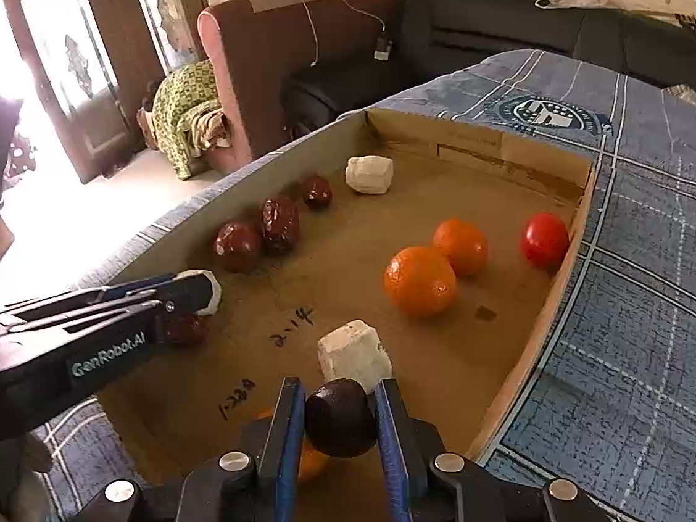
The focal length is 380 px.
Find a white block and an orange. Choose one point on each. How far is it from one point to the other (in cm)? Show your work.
White block: pixel (366, 175), depth ≈ 25.7 cm
Orange: pixel (418, 278), depth ≈ 17.1 cm
Gap across the image ≈ 7.7 cm
Depth gap = 25.7 - 17.1 = 8.6 cm
Straight-line distance = sqrt(gap across the image^2 + depth gap^2) = sqrt(7.7^2 + 8.6^2) = 11.5 cm
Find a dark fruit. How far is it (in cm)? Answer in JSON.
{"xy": [339, 423], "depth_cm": 11.1}
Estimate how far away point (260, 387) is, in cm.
17.4
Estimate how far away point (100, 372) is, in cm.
9.4
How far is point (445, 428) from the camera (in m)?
0.15
